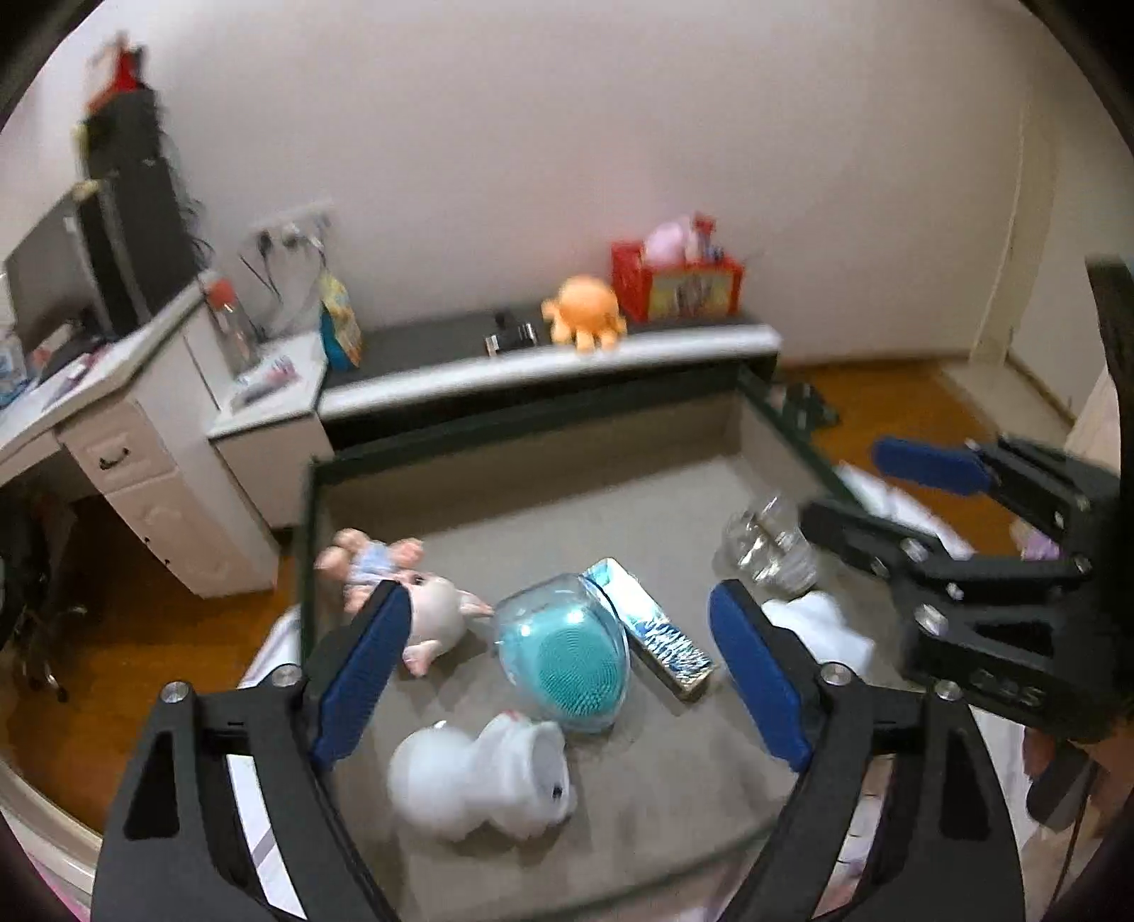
For the orange octopus seen at [585, 323] versus the blue flat packet seen at [656, 632], closer to the camera is the blue flat packet.
The orange octopus seen at [585, 323] is roughly 17.7cm across.
Between the white plush toy seen at [489, 773] and the dark-rimmed box seen at [495, 432], the one lying at greater depth is the dark-rimmed box.
From the look of it, the red crate seen at [677, 280] is 102.6cm from the camera.
